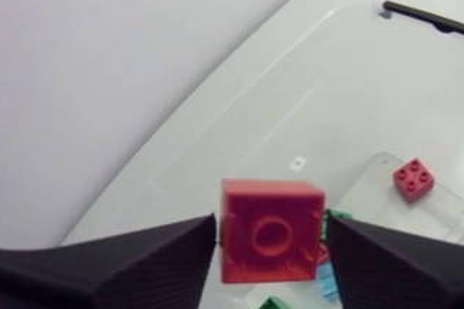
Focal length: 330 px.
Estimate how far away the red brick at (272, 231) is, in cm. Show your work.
Actual size: about 3.2 cm
Endpoints: (219, 231), (319, 231)
Size in the image = 319 - 219 = 100 px
Depth = focal length * actual size / size in the image = 330 * 3.2 / 100 = 10.6 cm
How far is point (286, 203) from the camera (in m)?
0.098
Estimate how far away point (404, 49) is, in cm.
42.8
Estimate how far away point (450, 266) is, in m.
0.049
